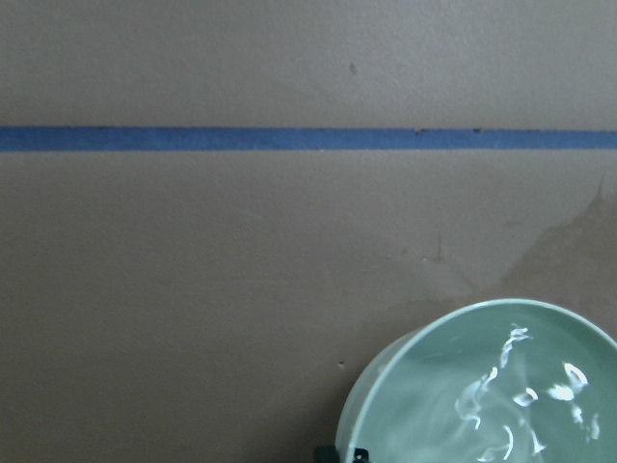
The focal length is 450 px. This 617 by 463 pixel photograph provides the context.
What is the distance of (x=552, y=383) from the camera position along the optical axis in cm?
19.8

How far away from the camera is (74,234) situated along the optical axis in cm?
16.6

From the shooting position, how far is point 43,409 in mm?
158

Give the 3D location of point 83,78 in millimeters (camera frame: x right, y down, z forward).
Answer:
(-86, -60, 172)

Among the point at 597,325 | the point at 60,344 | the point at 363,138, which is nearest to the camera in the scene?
the point at 60,344

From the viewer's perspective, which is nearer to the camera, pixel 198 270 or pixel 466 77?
pixel 198 270

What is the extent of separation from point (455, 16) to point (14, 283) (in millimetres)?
219

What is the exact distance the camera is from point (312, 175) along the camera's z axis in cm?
19.0

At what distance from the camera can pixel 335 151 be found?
0.193 meters

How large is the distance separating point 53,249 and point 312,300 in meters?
0.100

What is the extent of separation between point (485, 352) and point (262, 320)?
0.323 feet

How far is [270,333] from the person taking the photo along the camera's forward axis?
17.9 cm

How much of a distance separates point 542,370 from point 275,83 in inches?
6.74

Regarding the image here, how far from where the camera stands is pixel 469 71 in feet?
0.697

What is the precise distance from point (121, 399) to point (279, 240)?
0.083 meters

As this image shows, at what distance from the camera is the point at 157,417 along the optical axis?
6.54 inches

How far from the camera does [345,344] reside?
0.186m

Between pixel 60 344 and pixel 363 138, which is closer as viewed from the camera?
pixel 60 344

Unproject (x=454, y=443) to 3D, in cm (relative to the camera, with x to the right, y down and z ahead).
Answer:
(6.3, 9.0, 19.2)

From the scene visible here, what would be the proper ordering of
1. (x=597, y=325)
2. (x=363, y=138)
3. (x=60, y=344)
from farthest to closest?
(x=597, y=325) → (x=363, y=138) → (x=60, y=344)

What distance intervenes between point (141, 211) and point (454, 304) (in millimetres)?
138

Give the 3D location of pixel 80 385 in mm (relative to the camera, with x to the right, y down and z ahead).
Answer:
(-82, 54, 161)

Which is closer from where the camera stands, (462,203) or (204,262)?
(204,262)
